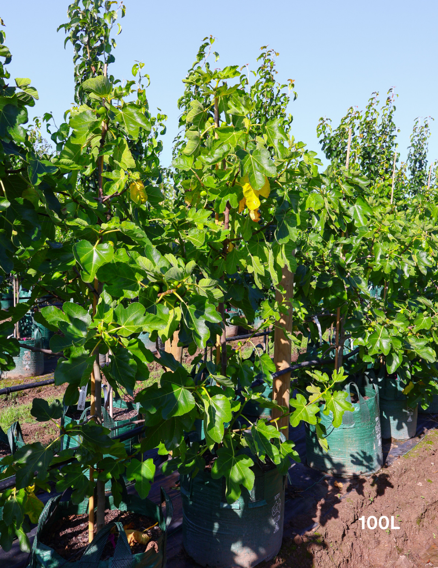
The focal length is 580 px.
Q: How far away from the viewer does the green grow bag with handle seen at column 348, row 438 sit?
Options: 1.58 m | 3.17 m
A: 3.17 m
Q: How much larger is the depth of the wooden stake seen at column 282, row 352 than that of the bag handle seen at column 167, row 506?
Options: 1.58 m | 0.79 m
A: 0.79 m
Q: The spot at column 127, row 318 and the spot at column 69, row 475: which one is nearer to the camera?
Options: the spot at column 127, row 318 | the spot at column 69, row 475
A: the spot at column 127, row 318
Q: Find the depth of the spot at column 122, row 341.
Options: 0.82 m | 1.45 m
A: 1.45 m
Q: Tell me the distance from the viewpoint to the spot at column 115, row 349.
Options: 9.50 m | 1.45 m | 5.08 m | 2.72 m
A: 1.45 m
